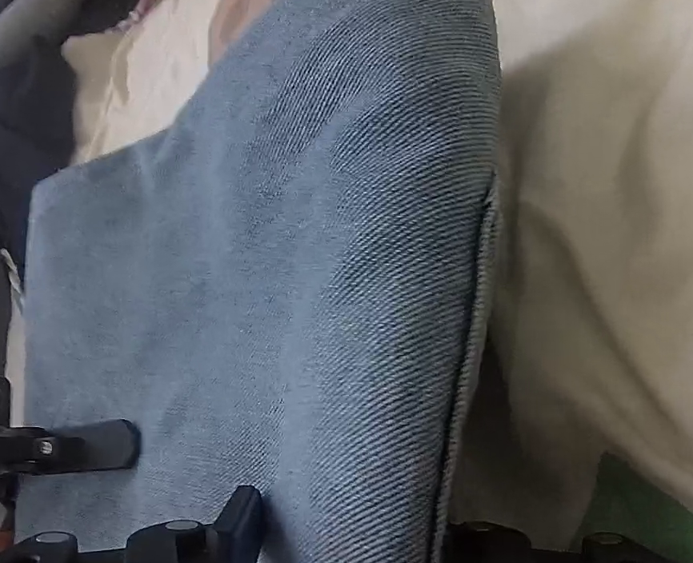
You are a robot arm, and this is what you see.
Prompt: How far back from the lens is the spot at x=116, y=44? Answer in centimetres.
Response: I'd estimate 51.0 centimetres.

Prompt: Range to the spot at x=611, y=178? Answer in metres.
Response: The spot at x=611, y=178 sits about 0.134 metres away.

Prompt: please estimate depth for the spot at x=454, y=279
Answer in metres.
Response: 0.100 metres from the camera.

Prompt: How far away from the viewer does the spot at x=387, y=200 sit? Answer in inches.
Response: Somewhere near 4.3 inches.

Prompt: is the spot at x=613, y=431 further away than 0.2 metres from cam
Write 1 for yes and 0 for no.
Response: 0

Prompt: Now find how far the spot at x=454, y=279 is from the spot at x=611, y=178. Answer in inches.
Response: Approximately 2.5 inches.

